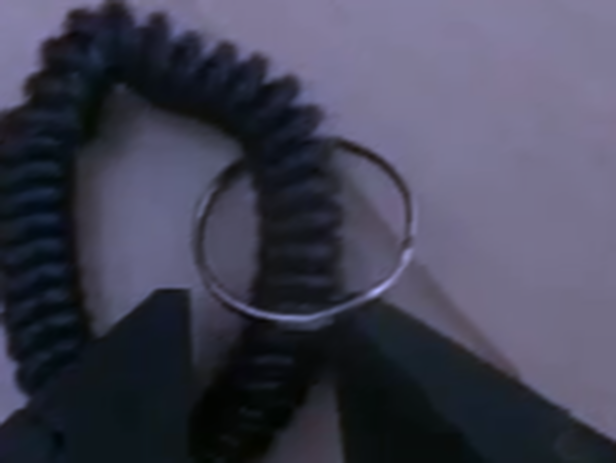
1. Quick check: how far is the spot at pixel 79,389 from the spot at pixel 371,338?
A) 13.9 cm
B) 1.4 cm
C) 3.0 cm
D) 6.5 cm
C
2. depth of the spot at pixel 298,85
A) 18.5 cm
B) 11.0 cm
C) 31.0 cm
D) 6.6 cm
B
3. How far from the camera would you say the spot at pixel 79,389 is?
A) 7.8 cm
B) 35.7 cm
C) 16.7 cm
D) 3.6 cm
A
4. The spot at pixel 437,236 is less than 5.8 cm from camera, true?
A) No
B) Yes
A
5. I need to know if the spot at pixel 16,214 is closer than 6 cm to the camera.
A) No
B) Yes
A
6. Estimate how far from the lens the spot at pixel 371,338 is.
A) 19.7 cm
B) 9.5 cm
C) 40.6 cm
B
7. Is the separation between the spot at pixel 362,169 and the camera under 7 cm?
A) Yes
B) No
B
